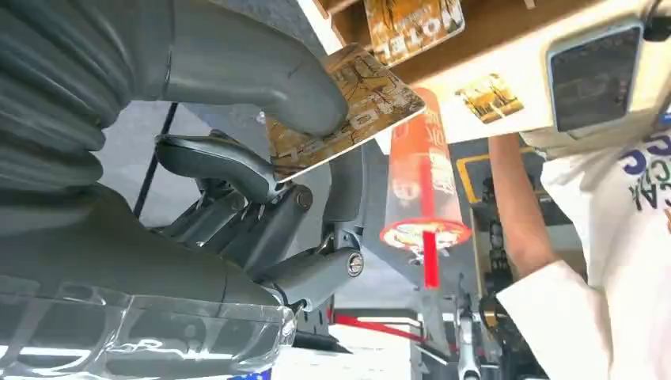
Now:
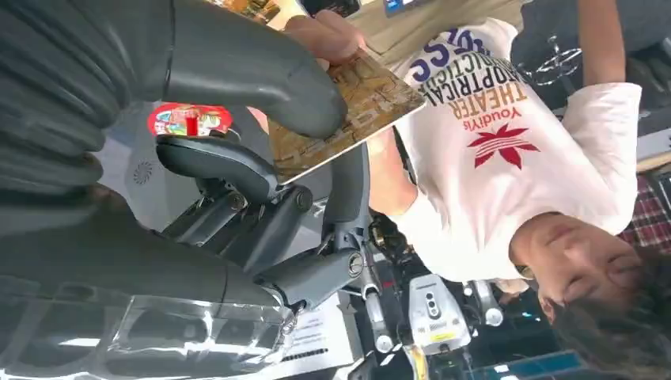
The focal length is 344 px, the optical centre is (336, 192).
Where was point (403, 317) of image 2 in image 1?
out of view
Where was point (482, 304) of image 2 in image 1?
out of view
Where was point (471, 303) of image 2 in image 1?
out of view
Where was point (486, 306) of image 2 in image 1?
out of view
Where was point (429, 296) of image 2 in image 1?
out of view
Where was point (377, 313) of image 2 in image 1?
out of view
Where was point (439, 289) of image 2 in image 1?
out of view
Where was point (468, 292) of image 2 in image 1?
out of view
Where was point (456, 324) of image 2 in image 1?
out of view
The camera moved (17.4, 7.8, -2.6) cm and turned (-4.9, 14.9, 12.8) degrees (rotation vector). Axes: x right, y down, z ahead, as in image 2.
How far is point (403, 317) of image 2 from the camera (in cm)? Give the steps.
Same point in image 1: out of view, so can't triangulate
Estimated depth ~ 175.6 cm
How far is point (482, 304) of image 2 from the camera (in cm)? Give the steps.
Same point in image 1: out of view, so can't triangulate
Estimated depth ~ 172.9 cm
